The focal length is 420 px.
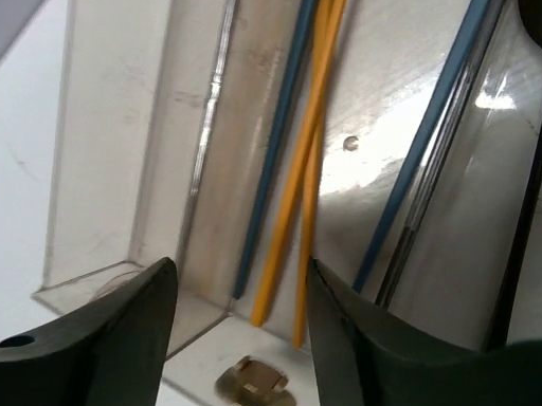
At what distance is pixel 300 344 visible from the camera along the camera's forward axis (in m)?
0.21

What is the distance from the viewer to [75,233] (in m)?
0.21

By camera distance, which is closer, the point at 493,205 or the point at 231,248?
the point at 493,205

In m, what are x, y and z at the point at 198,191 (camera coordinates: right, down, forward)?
(-0.040, -0.006, 0.230)

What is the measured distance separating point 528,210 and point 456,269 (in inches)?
1.42

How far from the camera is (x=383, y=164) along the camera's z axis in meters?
0.19

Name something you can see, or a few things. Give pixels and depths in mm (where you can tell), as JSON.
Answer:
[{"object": "blue knife", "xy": [427, 127], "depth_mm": 175}, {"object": "black spoon", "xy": [539, 174], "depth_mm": 162}, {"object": "dark blue chopstick", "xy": [279, 132], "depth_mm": 202}, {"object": "clear containers", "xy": [121, 122]}]

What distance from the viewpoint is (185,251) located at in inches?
9.40

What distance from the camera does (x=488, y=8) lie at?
0.16 m

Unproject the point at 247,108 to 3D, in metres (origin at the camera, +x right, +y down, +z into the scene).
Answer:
(-0.012, -0.047, 0.210)

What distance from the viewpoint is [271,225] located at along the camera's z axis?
214 millimetres

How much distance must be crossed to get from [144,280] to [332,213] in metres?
0.11

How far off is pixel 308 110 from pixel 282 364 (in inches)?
4.84

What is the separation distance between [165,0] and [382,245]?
0.557 feet

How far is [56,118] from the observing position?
0.896ft

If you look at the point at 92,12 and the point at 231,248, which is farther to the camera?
the point at 92,12

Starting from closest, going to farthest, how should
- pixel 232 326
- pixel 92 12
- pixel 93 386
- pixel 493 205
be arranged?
pixel 93 386, pixel 493 205, pixel 232 326, pixel 92 12

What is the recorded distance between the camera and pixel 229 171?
0.22 meters
